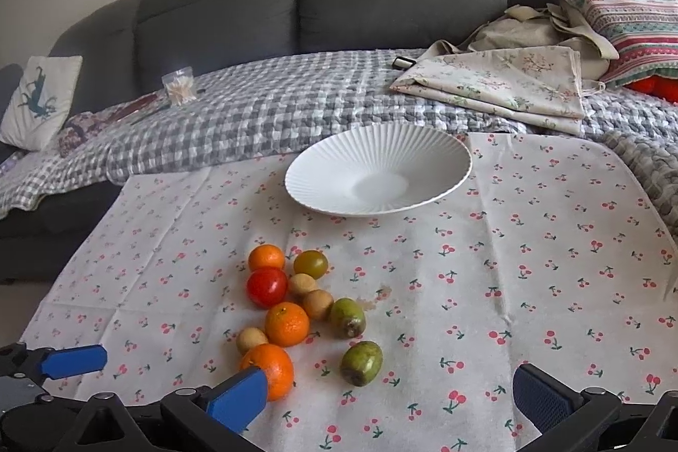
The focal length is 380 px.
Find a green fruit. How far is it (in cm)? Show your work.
Position in the image: (361, 362)
Edges: (345, 379), (379, 346)
Apparent size = √((379 - 345)² + (379 - 346)²) = 47 px
True size ≈ 3.4 cm
Depth = focal length · true size / apparent size = 380 · 3.4 / 47 = 27.5 cm
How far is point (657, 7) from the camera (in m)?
0.471
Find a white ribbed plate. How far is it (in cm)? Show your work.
Position in the image: (378, 168)
Edges: (285, 185), (470, 154)
Apparent size = √((470 - 285)² + (185 - 154)²) = 188 px
True size ≈ 21.8 cm
Depth = focal length · true size / apparent size = 380 · 21.8 / 188 = 44.1 cm
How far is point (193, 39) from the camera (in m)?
0.866
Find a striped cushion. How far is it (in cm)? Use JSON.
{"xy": [653, 29], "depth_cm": 46.3}
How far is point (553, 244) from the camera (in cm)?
35.6
